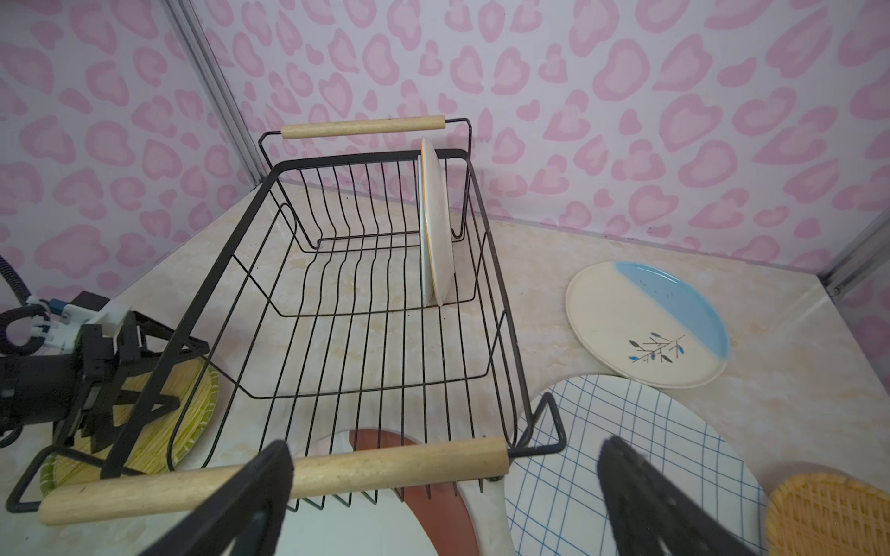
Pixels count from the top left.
Is the dish rack at 341,363 currently positioned right of the claw? Answer in JSON. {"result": false}
If the robot picked up the yellow woven plate at 804,512, which horizontal direction would it need to carry it to reach the dish rack at 341,363? Answer in JSON. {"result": "left"}
Would 0.53 m of travel straight ahead put the fingertips short of the dish rack at 341,363? Answer in JSON. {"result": false}
Would the fingertips undershoot the level of the yellow woven plate at 804,512 were the gripper moved 0.07 m forward along its axis? Answer in JSON. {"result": true}
